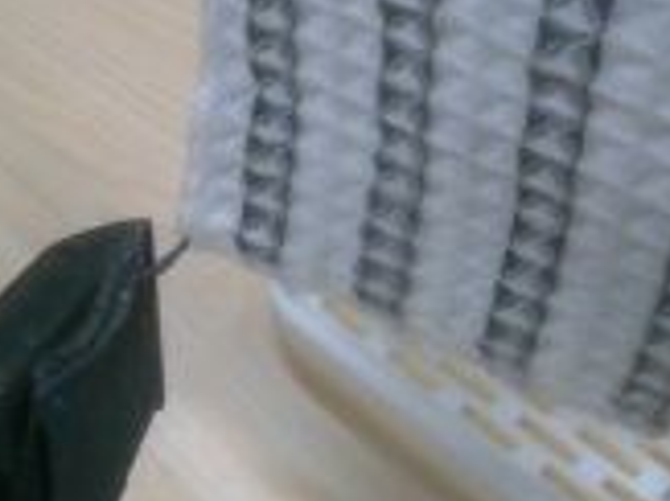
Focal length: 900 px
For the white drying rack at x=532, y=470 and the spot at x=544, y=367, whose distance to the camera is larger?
the white drying rack at x=532, y=470
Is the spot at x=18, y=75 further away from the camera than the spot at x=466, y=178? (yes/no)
yes
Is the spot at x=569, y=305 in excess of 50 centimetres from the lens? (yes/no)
no
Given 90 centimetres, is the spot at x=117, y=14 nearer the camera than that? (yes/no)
yes
